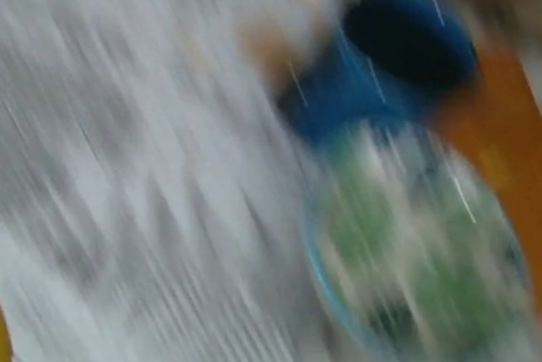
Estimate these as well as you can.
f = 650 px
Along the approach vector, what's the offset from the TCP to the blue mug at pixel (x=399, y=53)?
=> Approximately 11.6 in.
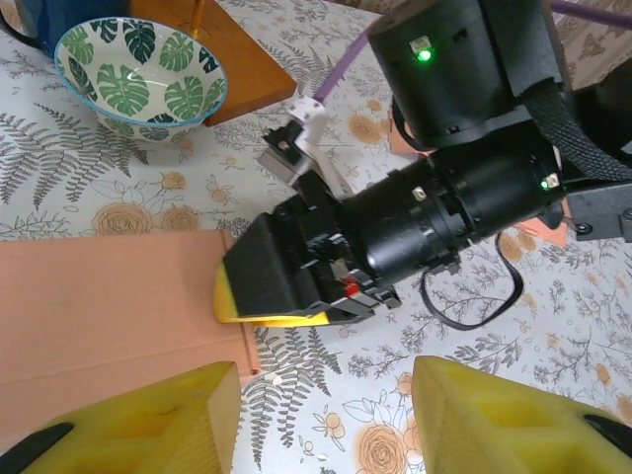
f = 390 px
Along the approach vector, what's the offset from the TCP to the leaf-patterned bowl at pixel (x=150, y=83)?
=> Approximately 11.9 in.
